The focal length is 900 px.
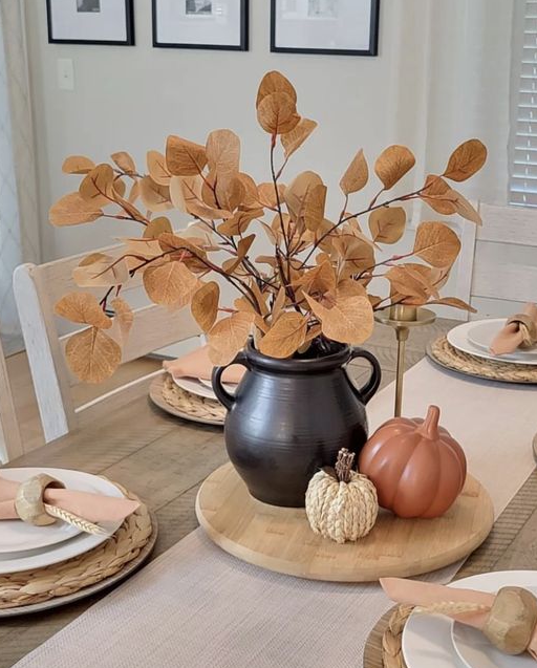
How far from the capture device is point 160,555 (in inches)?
37.3

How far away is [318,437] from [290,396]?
5 centimetres

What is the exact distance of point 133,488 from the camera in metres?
1.09

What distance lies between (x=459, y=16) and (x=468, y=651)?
2243 millimetres

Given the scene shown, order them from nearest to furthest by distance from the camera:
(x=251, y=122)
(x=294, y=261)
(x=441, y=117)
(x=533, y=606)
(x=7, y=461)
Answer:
1. (x=533, y=606)
2. (x=294, y=261)
3. (x=7, y=461)
4. (x=441, y=117)
5. (x=251, y=122)

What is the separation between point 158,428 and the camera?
1.27m

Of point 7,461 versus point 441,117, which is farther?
point 441,117

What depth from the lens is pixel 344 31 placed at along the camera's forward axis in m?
2.86

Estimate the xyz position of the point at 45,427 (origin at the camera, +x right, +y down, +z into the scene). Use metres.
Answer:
(-0.35, 0.15, 1.44)

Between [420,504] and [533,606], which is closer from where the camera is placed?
[533,606]

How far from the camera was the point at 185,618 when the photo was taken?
2.76 ft

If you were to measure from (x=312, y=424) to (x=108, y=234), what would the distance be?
2755 mm

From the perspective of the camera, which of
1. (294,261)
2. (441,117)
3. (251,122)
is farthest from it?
(251,122)

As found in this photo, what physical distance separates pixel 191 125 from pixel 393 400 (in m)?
2.17

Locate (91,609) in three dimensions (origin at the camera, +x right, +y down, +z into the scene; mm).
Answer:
(-162, 254, 855)

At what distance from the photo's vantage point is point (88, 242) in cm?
370

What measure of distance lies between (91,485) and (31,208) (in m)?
2.92

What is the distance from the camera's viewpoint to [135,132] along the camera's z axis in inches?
135

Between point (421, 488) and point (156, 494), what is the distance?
324 mm

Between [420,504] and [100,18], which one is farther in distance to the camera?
[100,18]

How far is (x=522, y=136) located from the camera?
2.74 metres

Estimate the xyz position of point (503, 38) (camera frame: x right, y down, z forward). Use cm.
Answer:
(68, -86, 254)

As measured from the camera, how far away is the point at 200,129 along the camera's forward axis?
3281 mm
